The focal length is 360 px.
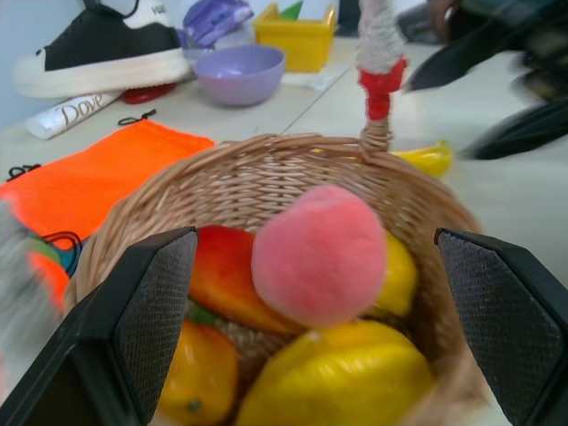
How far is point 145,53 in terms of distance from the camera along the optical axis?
20.24 inches

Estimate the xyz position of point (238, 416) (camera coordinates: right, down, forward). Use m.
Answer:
(-0.022, 0.098, 0.171)

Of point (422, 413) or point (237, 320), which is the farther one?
point (237, 320)

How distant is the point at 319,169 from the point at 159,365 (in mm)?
186

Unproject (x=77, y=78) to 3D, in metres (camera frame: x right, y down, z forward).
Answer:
(-0.300, -0.196, 0.516)

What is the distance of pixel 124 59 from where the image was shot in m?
0.512

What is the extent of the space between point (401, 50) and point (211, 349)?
179mm

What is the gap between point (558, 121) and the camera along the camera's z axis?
0.597 ft

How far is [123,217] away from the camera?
0.196m

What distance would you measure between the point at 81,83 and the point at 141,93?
8.3cm

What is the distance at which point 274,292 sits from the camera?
0.173 meters

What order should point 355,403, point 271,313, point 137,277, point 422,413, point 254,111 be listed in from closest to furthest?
1. point 137,277
2. point 422,413
3. point 355,403
4. point 271,313
5. point 254,111

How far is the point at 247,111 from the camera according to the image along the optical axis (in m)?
0.518

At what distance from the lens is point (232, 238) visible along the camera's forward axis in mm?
231

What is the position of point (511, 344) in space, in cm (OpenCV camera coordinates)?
(4.4, 2.6, 6.9)

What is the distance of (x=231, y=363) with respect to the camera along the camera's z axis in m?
0.193

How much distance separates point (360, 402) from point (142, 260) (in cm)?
12.0

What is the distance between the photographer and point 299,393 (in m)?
0.157

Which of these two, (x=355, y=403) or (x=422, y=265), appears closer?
(x=355, y=403)

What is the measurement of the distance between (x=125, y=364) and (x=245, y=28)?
71.4 centimetres

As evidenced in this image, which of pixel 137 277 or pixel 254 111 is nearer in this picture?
pixel 137 277

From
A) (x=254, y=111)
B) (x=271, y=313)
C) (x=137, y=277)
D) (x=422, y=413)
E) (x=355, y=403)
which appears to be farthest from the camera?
(x=254, y=111)

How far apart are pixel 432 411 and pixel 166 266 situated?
0.099 metres
